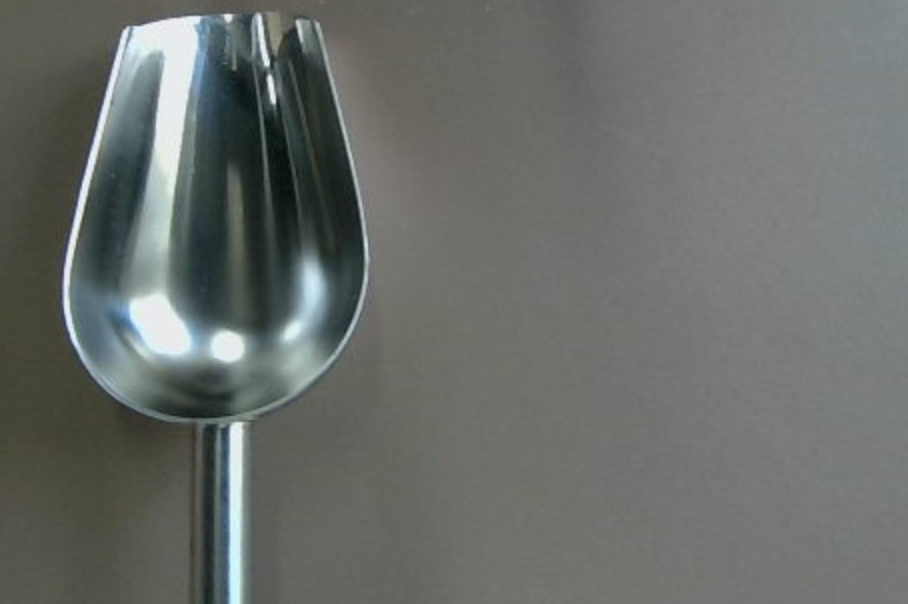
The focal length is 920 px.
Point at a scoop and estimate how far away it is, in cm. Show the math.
Location: (219, 237)
Edge pixels: (64, 303), (331, 365)
Size in the image = sqrt((331 - 64)**2 + (365 - 303)**2) = 274 px
True size ~ 8.7 cm
Depth = focal length * true size / size in the image = 920 * 8.7 / 274 = 29.2 cm
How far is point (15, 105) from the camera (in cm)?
34.1
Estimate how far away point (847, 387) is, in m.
0.325
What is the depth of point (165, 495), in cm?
32.5
